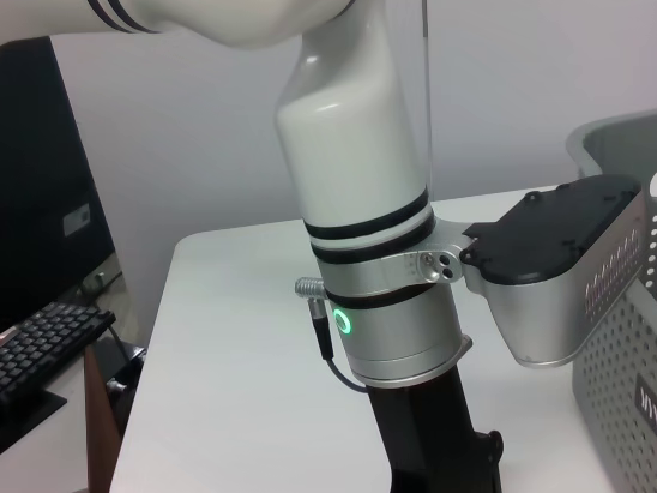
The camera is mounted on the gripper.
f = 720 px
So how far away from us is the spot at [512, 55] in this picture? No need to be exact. Its depth is about 32in.
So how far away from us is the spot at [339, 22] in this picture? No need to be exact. Its depth is about 12in.
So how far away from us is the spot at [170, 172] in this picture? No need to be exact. Its depth is about 35in.
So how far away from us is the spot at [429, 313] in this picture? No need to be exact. Its depth is about 13in.
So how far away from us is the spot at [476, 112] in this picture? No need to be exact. Its depth is about 34in.
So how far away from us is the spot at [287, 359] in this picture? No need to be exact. Its depth is about 24in.
